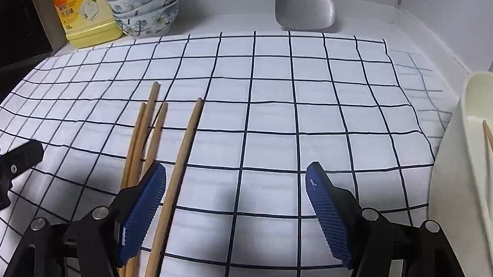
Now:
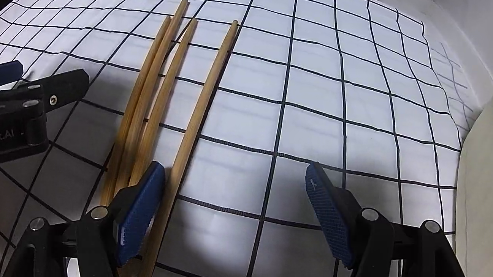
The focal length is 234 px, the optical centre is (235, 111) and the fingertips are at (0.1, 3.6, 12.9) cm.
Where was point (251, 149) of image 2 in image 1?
[217, 212]
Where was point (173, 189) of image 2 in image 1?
[160, 249]
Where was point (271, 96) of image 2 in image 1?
[231, 165]
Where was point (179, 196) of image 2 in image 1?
[165, 254]
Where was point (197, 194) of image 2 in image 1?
[178, 251]
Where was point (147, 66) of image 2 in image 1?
[131, 153]
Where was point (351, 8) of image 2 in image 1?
[307, 52]
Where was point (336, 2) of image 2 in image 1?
[292, 50]
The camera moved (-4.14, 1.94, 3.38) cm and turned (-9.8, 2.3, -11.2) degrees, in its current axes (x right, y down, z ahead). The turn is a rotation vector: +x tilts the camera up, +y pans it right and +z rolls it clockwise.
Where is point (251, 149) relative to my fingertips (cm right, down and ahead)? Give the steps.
Match in image 1: (217, 212)
Lens distortion: small
With the camera's turn undone = (217, 212) rotated by (9.8, -2.3, 11.2) degrees = (194, 162)
Shift in x = 194 − 251 = -57 px
Pixels from centre = 194 − 235 = -41 px
Depth = (focal length × move right − pixels from centre × move ahead) ÷ shift = (234 × (-4.14) − (-41) × 3.38) ÷ (-57) = (-968.76 − (-138.58)) ÷ (-57) = -830.18 ÷ (-57) = 14.6 cm
Right of the camera = (x − centre x) × depth ÷ focal length = (251 − 235) × 14.6 ÷ 234 = 1.0 cm
Down from the camera = (y − centre y) × depth ÷ focal length = (149 − 111) × 14.6 ÷ 234 = 2.4 cm
Offset = (right, down, depth) − fingertips = (1.0, 2.4, 14.6) − (0.1, 3.6, 12.9) = (0.9, -1.2, 1.7) cm
Between the fingers? no
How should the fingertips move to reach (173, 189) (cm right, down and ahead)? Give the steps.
Match in image 1: (160, 249)
Lens distortion: too large to triangulate
Depth by eye ≈ 11.6 cm
Right of the camera ≈ -3.3 cm
Down from the camera ≈ 4.1 cm
Offset = (right, down, depth) − fingertips = (-3.3, 4.1, 11.6) − (0.1, 3.6, 12.9) = (-3.4, 0.5, -1.3) cm
Between the fingers? maybe
